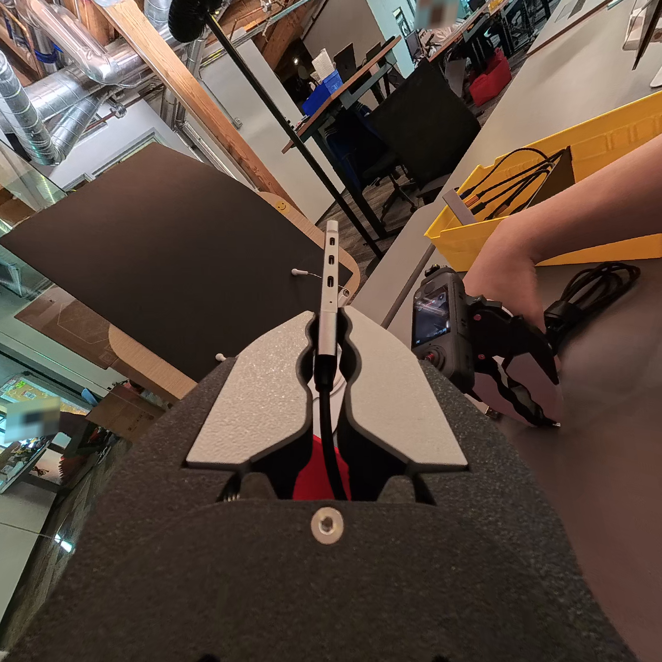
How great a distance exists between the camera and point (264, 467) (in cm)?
6.5

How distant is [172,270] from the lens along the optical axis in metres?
0.399

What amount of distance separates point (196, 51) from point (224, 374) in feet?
14.371

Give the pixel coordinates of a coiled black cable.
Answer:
[594,290]

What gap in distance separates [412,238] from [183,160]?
0.562 m

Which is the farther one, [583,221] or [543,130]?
[543,130]

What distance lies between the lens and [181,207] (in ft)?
1.435

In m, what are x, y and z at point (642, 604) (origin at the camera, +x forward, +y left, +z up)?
(0.181, -0.203, -0.178)

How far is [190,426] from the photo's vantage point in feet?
0.233

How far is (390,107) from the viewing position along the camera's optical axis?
1.293 metres

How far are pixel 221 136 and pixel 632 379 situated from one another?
129.17 inches

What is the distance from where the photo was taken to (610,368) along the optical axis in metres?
0.278

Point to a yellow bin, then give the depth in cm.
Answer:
[463, 247], 46.2 cm

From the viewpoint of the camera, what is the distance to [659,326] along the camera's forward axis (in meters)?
0.276

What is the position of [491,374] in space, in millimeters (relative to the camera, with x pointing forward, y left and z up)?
(270, -156, -42)

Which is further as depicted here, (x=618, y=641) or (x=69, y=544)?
(x=69, y=544)

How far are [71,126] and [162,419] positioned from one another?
3954mm

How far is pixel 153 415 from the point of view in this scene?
9.176 ft

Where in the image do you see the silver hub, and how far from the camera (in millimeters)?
(330,278), 137 millimeters

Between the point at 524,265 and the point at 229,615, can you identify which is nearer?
the point at 229,615

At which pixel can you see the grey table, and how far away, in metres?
(608,483), 0.227 metres
